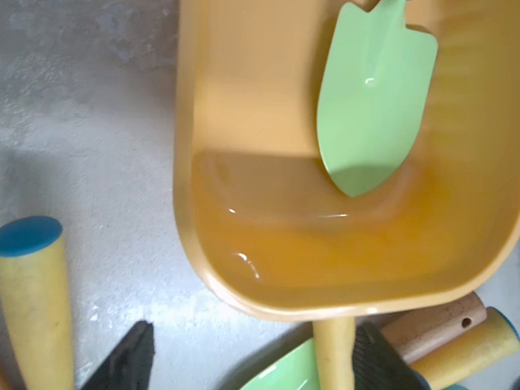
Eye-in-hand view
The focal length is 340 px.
<question>If the hand sits mid-frame, which side of it, right or left, has more room to spare because of the ungripped wooden-handled green shovel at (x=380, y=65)?</question>
<answer>left</answer>
<question>To approach the ungripped wooden-handled green shovel from its side facing away from the gripper, should you come in from the left or right, in the camera's view?</question>
<answer>right</answer>
